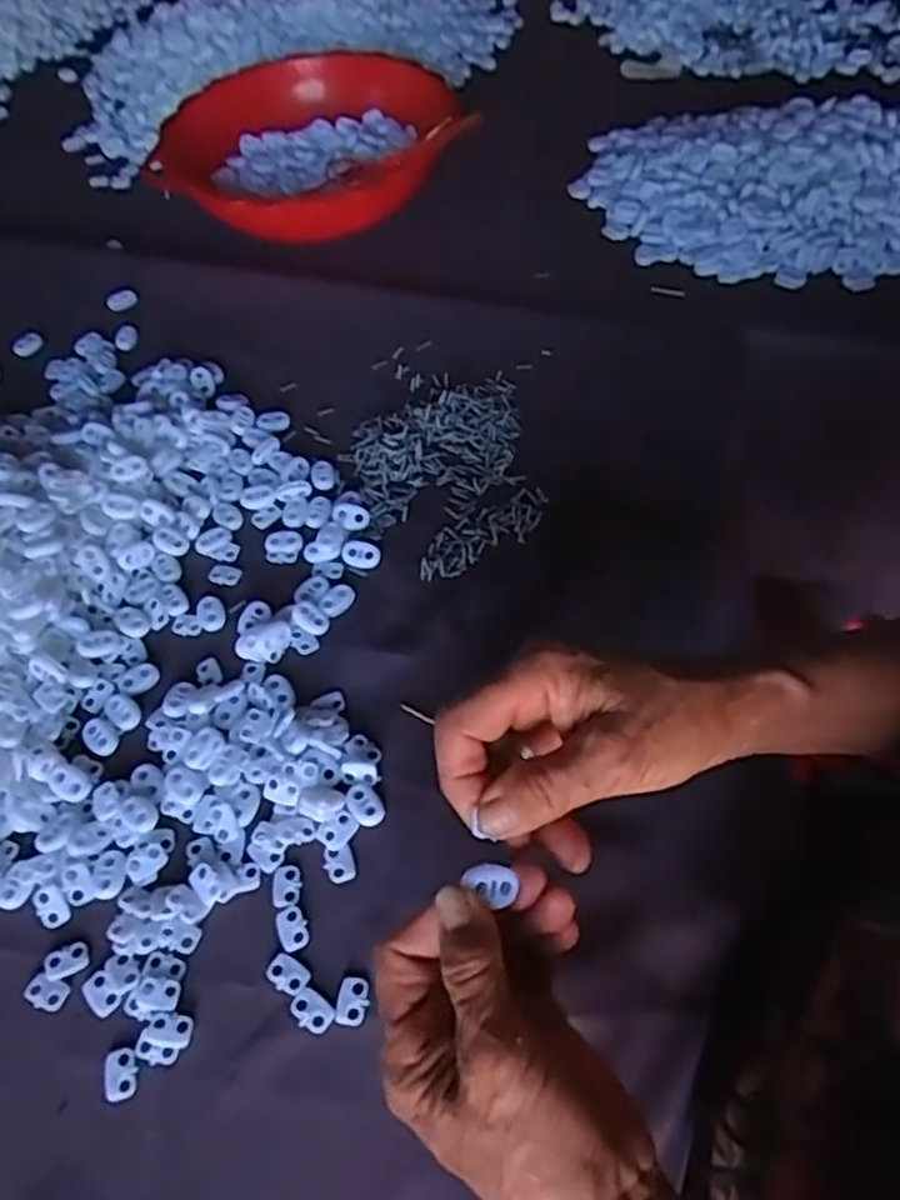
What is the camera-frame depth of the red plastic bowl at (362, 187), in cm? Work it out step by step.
Edges: (151, 156), (479, 123)
Physical size parallel to the image plane ≈ 27.5 cm
Size in the image = √((479 - 151)² + (156 - 123)²) = 330 px
Focal length ≈ 820 px
Depth = focal length × physical size / size in the image = 820 × 27.5 / 330 = 68.3 cm
